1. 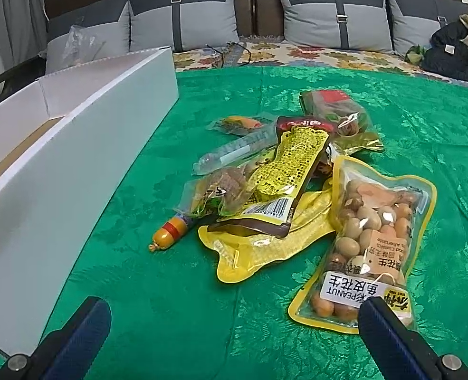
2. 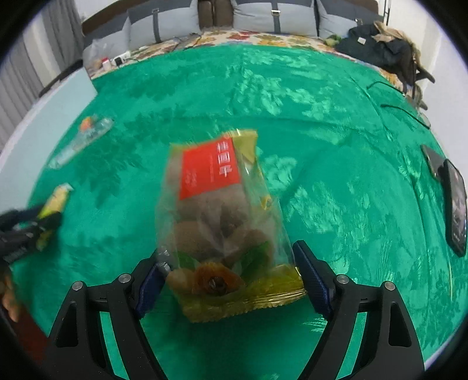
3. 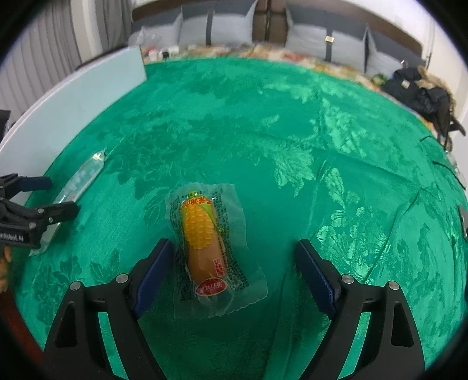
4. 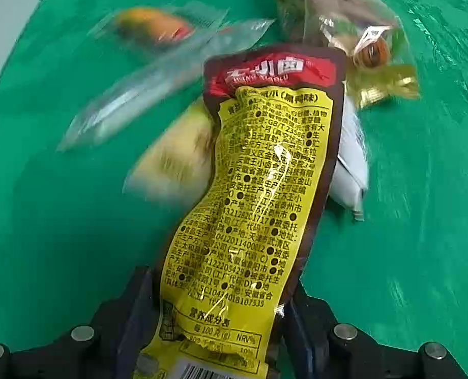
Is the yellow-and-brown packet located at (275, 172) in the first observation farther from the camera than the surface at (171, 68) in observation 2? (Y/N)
N
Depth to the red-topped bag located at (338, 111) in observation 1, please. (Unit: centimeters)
Roughly 30.0 centimetres
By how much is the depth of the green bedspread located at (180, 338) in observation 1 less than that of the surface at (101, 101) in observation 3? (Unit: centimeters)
8.6 centimetres
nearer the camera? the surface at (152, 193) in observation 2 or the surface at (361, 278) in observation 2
The surface at (361, 278) in observation 2
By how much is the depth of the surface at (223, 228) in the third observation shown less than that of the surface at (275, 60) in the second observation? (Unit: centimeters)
17.8 centimetres
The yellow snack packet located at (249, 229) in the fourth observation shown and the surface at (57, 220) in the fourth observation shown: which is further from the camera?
The surface at (57, 220) in the fourth observation shown
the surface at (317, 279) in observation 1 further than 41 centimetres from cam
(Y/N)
N
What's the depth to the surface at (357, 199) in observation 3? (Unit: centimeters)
Roughly 13.7 centimetres
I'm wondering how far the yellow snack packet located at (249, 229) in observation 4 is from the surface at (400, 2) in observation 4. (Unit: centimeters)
Roughly 34.0 centimetres
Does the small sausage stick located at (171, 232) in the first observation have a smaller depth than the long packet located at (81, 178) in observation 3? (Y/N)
N
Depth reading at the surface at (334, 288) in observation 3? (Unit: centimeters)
Roughly 6.2 centimetres
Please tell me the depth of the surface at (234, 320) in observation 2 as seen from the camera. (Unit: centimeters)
Roughly 10.3 centimetres
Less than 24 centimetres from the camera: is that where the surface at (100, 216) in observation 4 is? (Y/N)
Y
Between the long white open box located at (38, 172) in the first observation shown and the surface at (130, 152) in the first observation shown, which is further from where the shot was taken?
The surface at (130, 152) in the first observation shown
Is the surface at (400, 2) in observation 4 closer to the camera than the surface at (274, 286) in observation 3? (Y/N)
N
